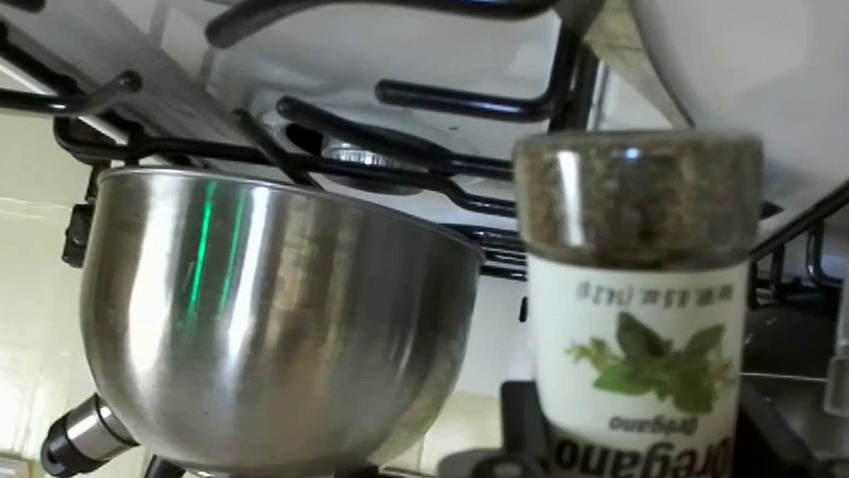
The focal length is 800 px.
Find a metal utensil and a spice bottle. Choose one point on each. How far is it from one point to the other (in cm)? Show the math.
Metal utensil: pixel (276, 303), depth ≈ 33.8 cm
Spice bottle: pixel (635, 198), depth ≈ 12.6 cm
Difference across the image ≈ 11.0 cm
Depth difference = 33.8 − 12.6 = 21.2 cm
Straight-line distance = √(difference across the image² + depth difference²) = √(11.0² + 21.2²) = 23.9 cm
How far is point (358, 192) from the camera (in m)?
0.394
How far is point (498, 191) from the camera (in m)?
0.416
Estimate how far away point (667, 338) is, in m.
0.132
